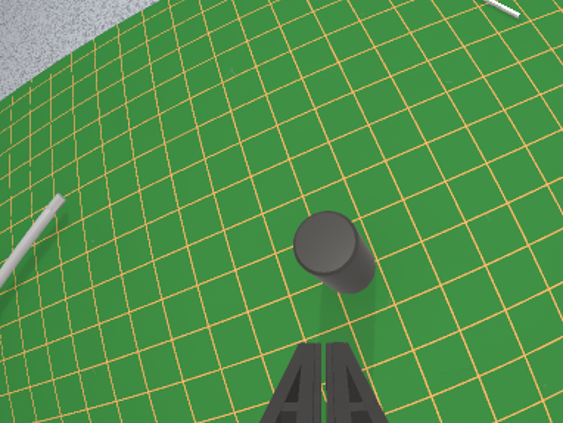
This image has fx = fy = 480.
pre-approach end effector alignment for the cylinder (centimetres; count right and up as positive) ... (0.4, 0.1)
lateral move to align with the spot at (199, 386) (centimetres; use signs: + is right) ... -5.7
end effector to the cylinder axial (centimetres) ... 6.6
distance camera to the spot at (199, 386) (centimetres) ... 20.2
the spot at (199, 386) up/down from approach axis (gripper frame) (centimetres; count up as positive) ... -7.5
